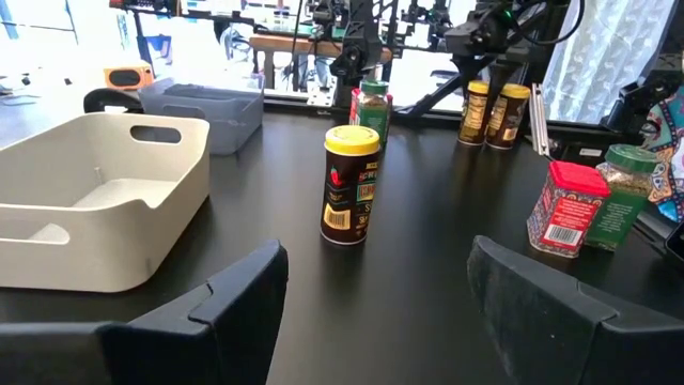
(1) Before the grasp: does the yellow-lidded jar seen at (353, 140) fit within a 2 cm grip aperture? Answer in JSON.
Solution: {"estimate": false}
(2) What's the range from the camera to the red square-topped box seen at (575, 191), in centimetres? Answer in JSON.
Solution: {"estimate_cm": 33.2}
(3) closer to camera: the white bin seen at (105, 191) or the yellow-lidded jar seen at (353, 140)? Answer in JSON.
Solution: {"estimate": "yellow-lidded jar"}
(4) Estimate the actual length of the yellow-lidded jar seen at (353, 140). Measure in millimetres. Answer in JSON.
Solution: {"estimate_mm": 121}
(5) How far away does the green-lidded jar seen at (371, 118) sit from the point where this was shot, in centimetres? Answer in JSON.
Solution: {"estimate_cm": 55.5}
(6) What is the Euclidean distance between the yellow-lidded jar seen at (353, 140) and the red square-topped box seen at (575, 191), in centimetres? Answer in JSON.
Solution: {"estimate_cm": 22.1}
